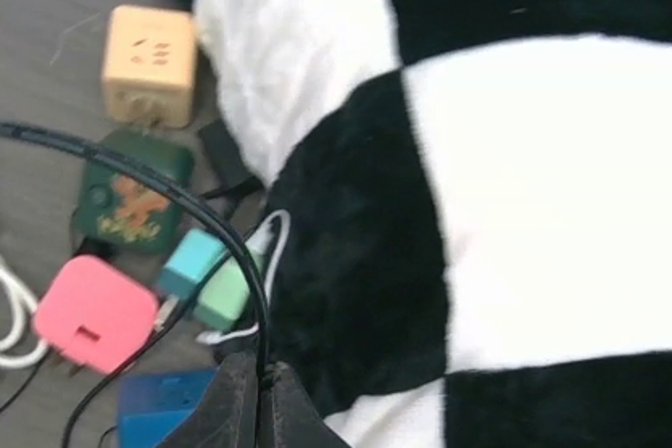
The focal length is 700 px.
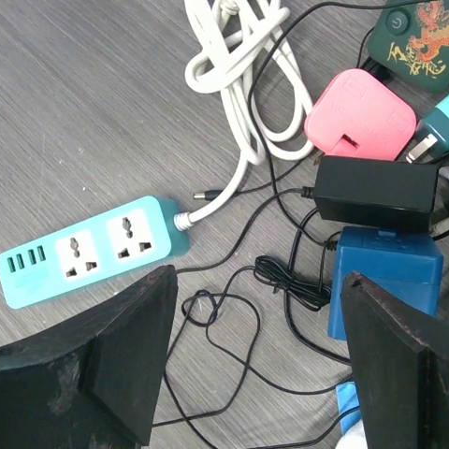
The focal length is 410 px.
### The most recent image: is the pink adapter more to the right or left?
right

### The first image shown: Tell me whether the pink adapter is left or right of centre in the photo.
left

